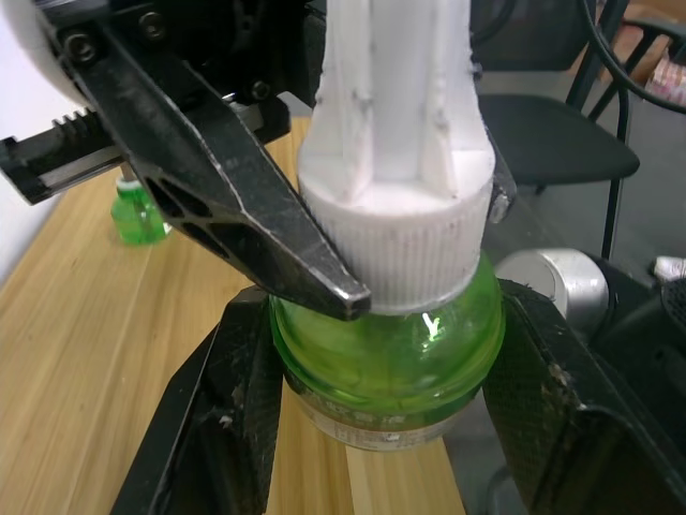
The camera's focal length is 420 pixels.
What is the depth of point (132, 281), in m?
0.312
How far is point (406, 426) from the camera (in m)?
0.068
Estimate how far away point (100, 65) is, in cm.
7.1
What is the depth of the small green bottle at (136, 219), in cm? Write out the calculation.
True size ≈ 5.2 cm
Endpoints: (116, 187), (152, 244)
Size in pixels = √((152 − 116)² + (244 − 187)²) = 67 px
Depth = focal length × true size ÷ size in pixels = 420 × 5.2 ÷ 67 = 32.6 cm
